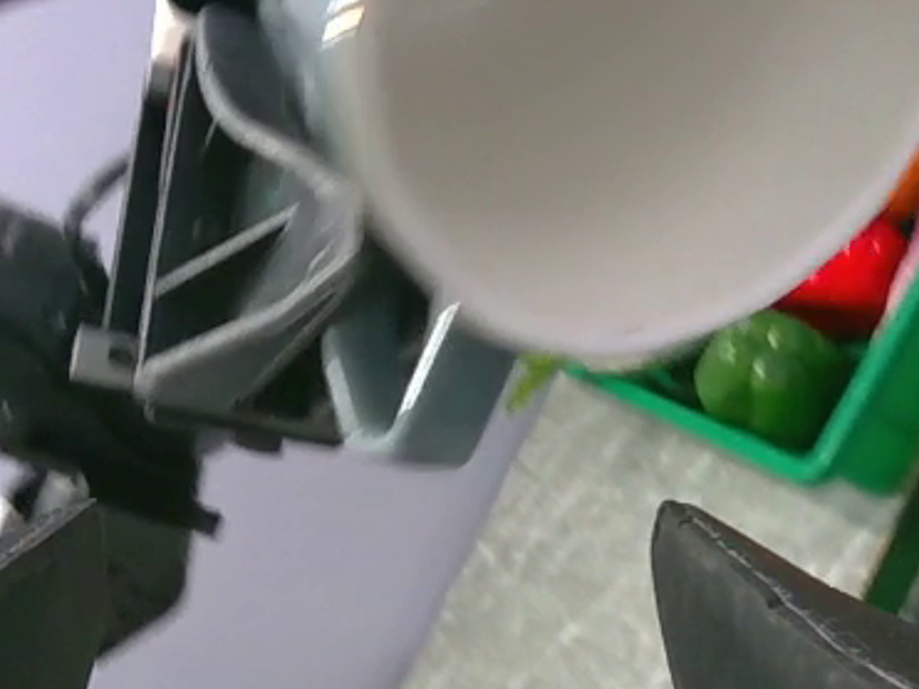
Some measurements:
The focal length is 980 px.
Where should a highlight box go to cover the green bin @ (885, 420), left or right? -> Right
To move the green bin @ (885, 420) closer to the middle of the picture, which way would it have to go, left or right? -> Left
